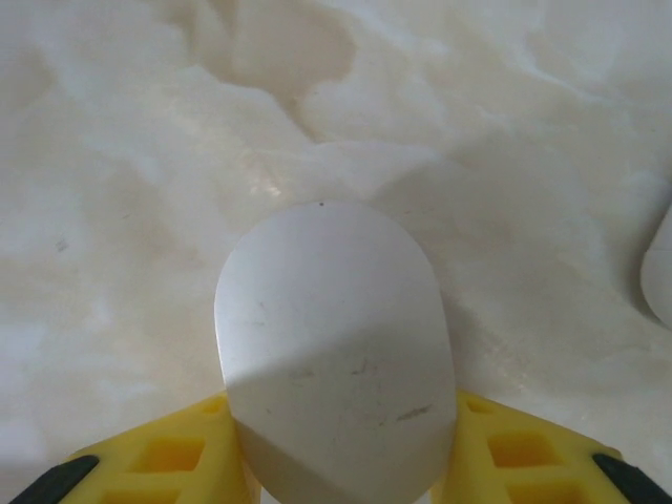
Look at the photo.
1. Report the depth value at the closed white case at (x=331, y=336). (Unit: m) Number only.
0.069
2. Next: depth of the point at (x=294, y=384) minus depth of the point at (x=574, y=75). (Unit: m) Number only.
-0.024
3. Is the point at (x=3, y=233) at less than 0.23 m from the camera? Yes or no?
Yes
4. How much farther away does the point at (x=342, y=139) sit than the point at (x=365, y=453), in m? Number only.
0.026
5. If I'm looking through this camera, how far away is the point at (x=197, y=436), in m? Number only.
0.070
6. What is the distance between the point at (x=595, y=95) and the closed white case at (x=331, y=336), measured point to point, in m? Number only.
0.084
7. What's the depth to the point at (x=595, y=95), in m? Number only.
0.095
